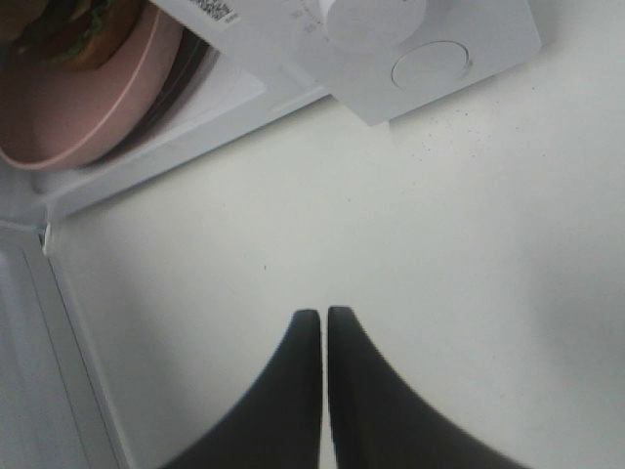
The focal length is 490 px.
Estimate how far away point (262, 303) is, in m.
0.286
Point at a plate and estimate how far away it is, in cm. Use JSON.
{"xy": [88, 106], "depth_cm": 32.8}
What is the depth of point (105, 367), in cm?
33.7
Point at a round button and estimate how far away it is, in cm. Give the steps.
Pixel: (430, 65)
Endpoints: (393, 68), (467, 61)
Apparent span = sqrt((467 - 393)^2 + (68 - 61)^2) = 74 px
Actual span ≈ 3.3 cm
Depth = focal length * actual span / apparent span = 490 * 3.3 / 74 = 21.9 cm
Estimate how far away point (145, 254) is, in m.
0.343
